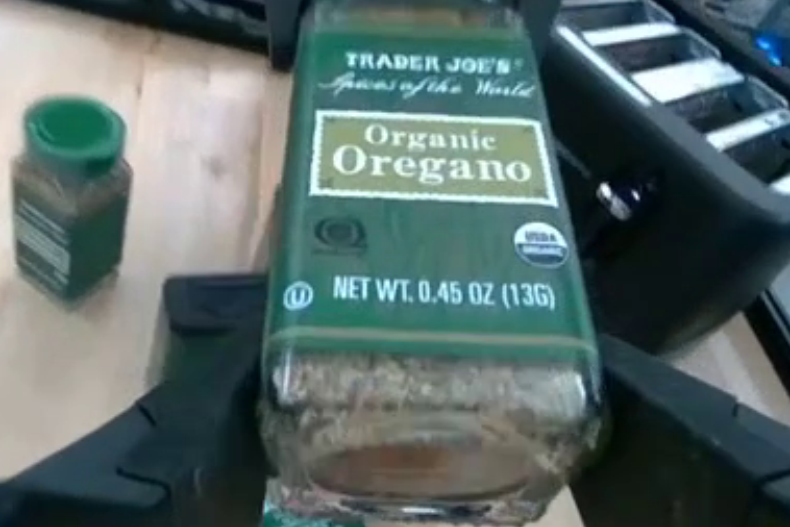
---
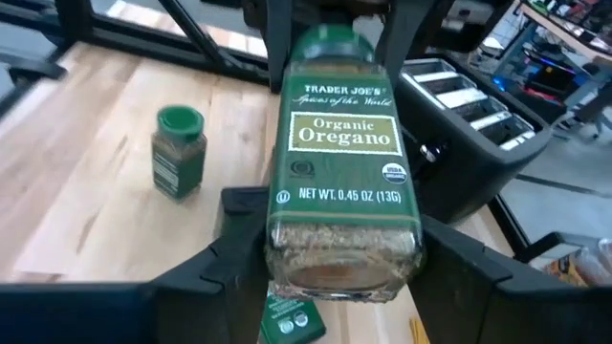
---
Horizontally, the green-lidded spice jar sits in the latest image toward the left.
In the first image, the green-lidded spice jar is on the left.
